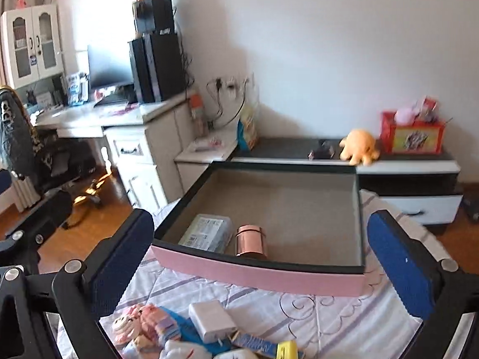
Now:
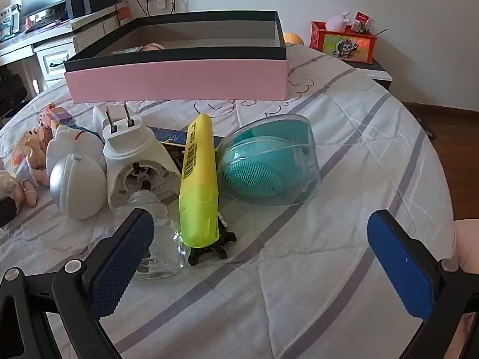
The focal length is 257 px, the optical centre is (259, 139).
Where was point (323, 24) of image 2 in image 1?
[392, 114]
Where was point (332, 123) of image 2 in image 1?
[393, 326]
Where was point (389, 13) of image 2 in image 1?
[455, 94]
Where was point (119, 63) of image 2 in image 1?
[208, 258]
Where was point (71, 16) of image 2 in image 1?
[140, 102]
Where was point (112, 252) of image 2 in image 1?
on the gripper
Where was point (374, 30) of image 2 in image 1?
[441, 115]
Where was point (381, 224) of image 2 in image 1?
on the gripper
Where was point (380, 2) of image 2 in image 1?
[446, 83]
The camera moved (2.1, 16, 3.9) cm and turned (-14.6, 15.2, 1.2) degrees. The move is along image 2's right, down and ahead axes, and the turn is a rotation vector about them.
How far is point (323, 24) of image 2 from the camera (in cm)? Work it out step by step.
Same point in image 1: (392, 114)
Lens distortion: too large to triangulate
Depth ≈ 132.0 cm
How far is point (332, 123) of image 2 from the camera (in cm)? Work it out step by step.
Same point in image 1: (393, 326)
Lens distortion: too large to triangulate
Depth ≈ 24.0 cm
